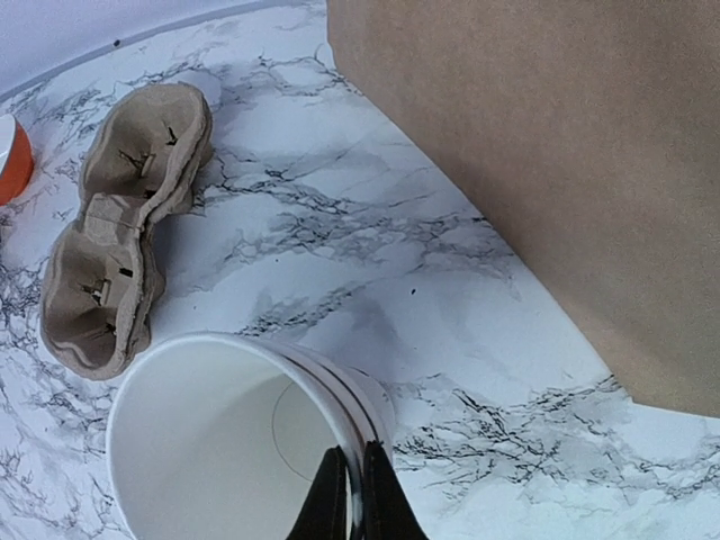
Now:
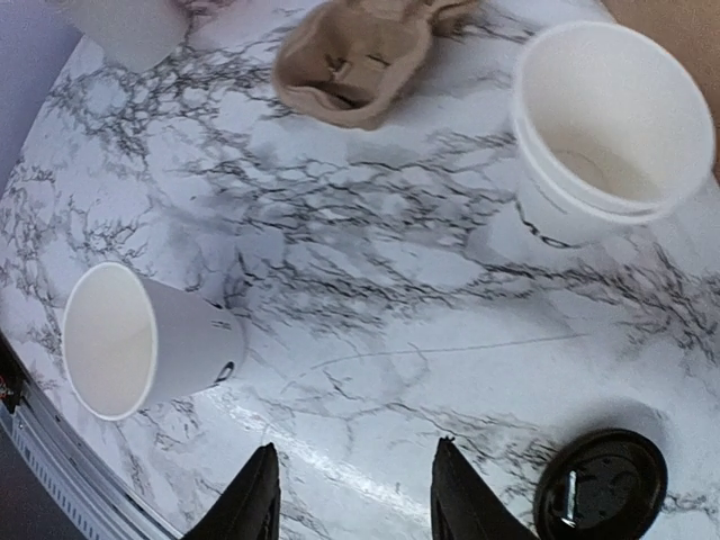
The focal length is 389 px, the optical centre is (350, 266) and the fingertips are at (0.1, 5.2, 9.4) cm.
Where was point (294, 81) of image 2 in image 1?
[61, 330]
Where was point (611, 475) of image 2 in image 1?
out of view
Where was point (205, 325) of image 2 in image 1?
out of view
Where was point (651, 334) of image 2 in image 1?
[473, 483]
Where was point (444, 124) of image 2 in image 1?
[203, 325]
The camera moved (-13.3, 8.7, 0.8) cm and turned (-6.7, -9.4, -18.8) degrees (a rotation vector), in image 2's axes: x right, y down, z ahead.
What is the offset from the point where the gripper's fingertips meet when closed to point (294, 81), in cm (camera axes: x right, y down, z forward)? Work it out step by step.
In image 1: (61, 330)
Lens distortion: too large to triangulate
Depth ≈ 26.0 cm
Right of the camera ≈ -4.1 cm
Down from the camera ≈ -13.5 cm
From the fingertips = (right, down, depth) − fingertips = (-4.1, -13.5, 26.0) − (0.1, 5.2, 9.4) = (-4.2, -18.7, 16.6) cm
Between the fingers? no
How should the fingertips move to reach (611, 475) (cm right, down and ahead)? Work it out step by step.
In image 1: out of view, so can't triangulate
Depth ≈ 18.3 cm
Right of the camera ≈ 16.5 cm
Down from the camera ≈ 13.3 cm
From the fingertips = (right, down, depth) − fingertips = (16.5, 13.3, 18.3) − (0.1, 5.2, 9.4) = (16.4, 8.1, 8.9) cm
Between the fingers? no
